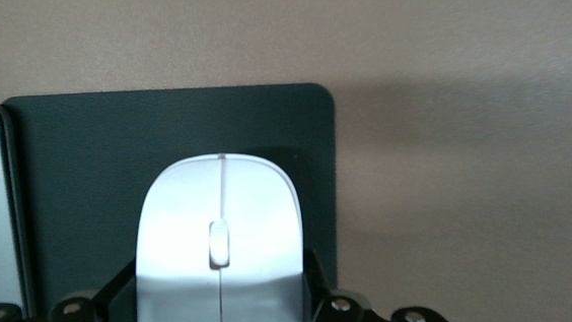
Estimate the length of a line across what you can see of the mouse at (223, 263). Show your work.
Physical span ≈ 5.4 cm
Edges: (136, 263), (302, 263)
Apparent span = 302 - 136 = 166 px
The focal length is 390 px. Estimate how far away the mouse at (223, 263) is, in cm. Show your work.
Depth = focal length × physical span / apparent span = 390 × 5.4 / 166 = 12.7 cm
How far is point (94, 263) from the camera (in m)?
0.194
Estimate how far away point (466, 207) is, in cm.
17.8
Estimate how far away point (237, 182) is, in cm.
13.0
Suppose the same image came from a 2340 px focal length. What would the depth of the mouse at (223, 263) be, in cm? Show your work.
Depth = focal length × physical span / apparent span = 2340 × 5.4 / 166 = 76.1 cm
